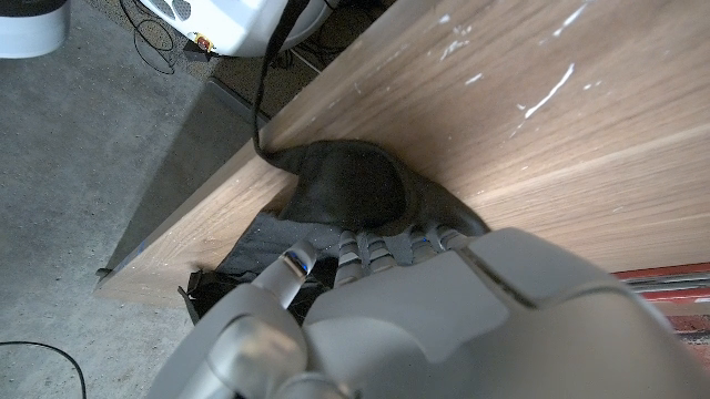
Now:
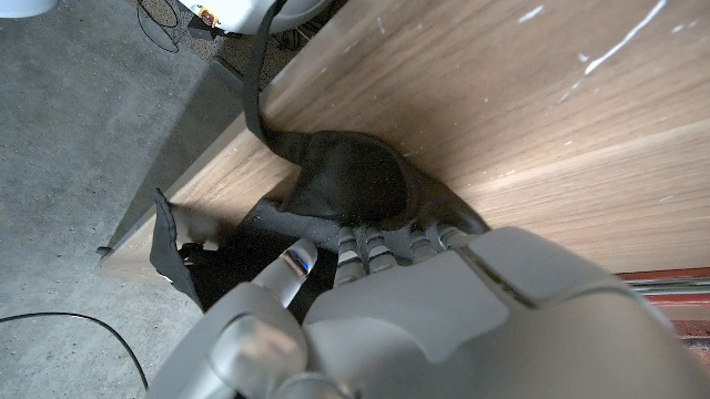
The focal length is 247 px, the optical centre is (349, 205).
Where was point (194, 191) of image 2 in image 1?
[199, 216]
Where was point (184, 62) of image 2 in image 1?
[180, 83]
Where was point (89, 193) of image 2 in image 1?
[87, 215]
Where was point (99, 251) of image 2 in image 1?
[98, 273]
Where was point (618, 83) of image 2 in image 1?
[553, 124]
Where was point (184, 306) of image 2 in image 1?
[183, 324]
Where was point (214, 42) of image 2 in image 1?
[209, 63]
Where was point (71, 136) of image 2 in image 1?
[69, 160]
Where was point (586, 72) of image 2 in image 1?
[525, 116]
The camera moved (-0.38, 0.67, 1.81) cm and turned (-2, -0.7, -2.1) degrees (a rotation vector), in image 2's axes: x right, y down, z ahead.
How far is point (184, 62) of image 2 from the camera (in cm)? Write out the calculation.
Same point in image 1: (180, 83)
Lens distortion: small, but non-square pixels can throw off triangulation
Estimated depth ≈ 105.0 cm
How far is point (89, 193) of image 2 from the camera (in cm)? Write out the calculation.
Same point in image 1: (87, 215)
Lens distortion: small
With the camera's turn undone = (87, 215) rotated by (2, 0.7, 2.1) degrees = (93, 197)
Shift in x = 93 - 89 = 4 px, too small to triangulate
Estimated depth ≈ 76.8 cm
